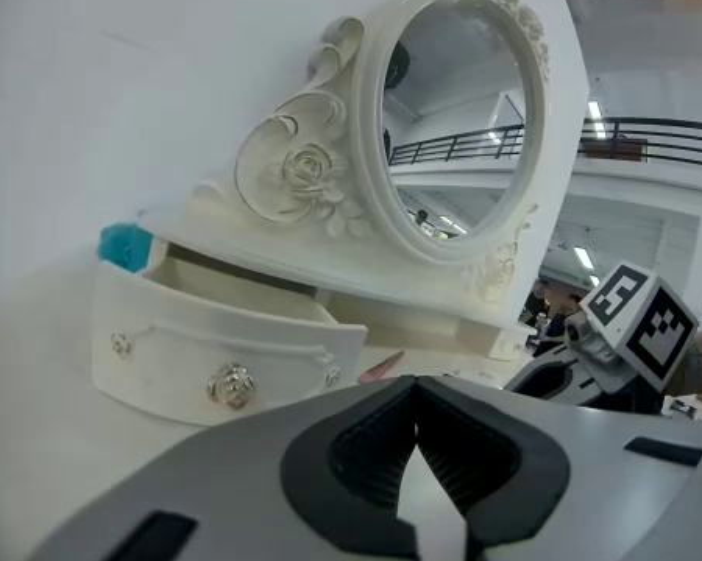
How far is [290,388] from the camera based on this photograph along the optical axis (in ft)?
0.481

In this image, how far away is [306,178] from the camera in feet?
0.935

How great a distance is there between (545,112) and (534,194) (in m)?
0.231

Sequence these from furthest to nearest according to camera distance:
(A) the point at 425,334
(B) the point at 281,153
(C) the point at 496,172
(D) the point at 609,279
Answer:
1. (C) the point at 496,172
2. (A) the point at 425,334
3. (B) the point at 281,153
4. (D) the point at 609,279

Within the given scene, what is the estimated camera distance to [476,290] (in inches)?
20.09

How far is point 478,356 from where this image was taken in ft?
1.400

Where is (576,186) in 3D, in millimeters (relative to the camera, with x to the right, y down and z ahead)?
(2578, -1110, 1823)

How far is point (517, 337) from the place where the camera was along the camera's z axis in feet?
1.460

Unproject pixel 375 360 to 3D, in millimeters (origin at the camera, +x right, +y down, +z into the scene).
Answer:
(28, 102, 292)

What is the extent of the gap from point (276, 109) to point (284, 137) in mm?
38

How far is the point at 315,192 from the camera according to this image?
303 mm

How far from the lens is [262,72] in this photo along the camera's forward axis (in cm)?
26.2

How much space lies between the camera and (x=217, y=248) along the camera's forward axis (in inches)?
6.92

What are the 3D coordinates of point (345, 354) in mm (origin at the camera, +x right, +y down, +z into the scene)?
(-5, 53, 169)

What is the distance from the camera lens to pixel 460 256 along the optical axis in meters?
0.438

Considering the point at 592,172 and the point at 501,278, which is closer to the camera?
the point at 501,278

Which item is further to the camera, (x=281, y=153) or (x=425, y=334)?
(x=425, y=334)

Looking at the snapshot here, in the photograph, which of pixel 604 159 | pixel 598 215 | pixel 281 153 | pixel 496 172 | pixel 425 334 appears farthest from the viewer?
pixel 496 172

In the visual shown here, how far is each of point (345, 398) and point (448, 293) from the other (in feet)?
1.442

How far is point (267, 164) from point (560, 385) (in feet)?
1.300

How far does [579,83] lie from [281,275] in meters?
1.226

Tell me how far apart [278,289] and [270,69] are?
0.302 metres

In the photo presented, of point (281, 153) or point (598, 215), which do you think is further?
point (598, 215)
